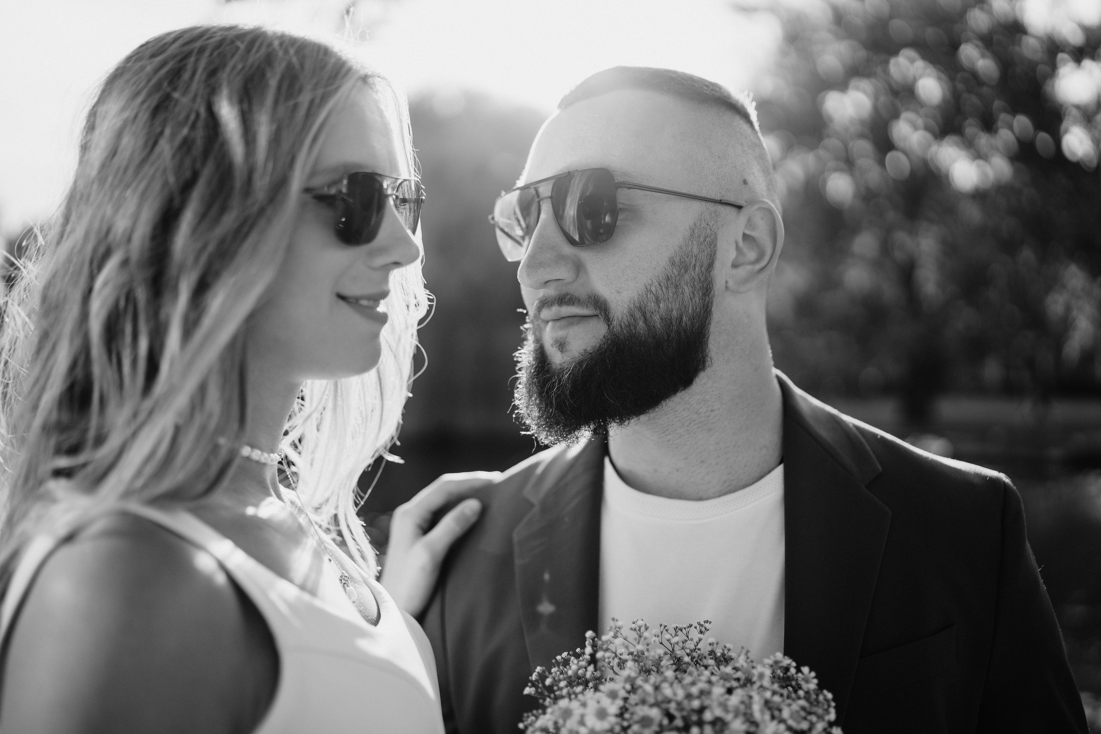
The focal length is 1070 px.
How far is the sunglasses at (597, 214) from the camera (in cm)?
73.8
